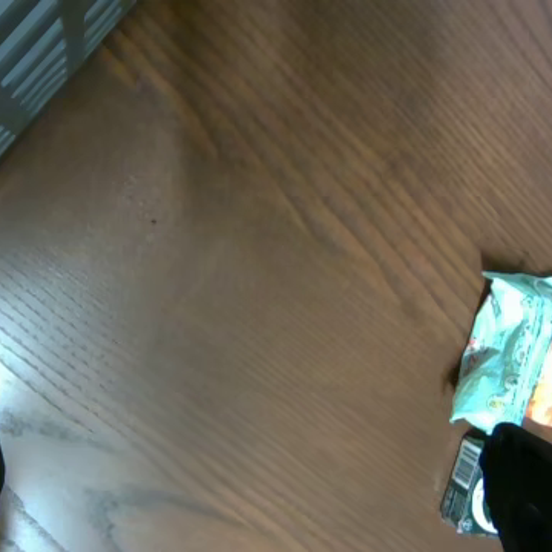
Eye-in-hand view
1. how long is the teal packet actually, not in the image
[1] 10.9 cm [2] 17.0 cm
1
